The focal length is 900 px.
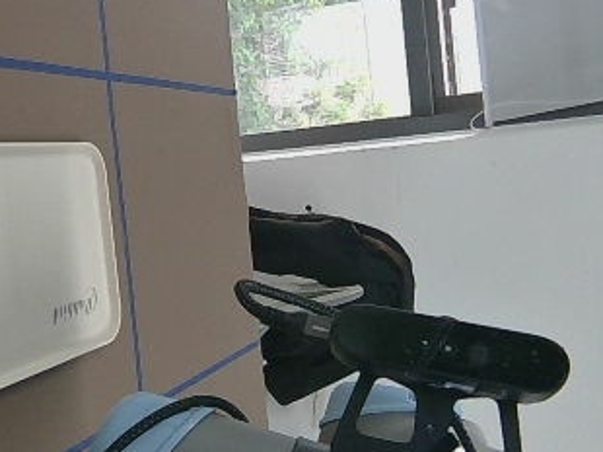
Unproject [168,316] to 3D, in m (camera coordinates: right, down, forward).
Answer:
(-0.171, 0.116, 1.149)

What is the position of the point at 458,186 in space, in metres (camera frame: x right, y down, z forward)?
(0.406, -0.104, 2.376)

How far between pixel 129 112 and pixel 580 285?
1.547 m

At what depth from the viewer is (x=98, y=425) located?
38.51 inches

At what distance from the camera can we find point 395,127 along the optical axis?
2.666 m

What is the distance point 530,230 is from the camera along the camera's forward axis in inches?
91.81

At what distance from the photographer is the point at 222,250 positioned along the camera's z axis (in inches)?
52.39

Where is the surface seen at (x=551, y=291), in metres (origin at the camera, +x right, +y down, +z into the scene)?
(0.631, 0.165, 2.331)

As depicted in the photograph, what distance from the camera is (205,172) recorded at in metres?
1.287

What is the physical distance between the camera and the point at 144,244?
110.4 centimetres

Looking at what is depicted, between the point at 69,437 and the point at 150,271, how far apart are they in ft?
0.831

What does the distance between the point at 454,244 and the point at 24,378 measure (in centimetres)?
167.6

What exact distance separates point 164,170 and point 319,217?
43.74 inches

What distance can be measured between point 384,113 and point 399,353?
2.423m

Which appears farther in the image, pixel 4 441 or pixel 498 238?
pixel 498 238

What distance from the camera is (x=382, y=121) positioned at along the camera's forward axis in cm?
269.0

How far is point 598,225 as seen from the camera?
2.280 metres

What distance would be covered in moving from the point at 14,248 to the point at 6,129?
0.377 feet

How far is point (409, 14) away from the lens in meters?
2.649
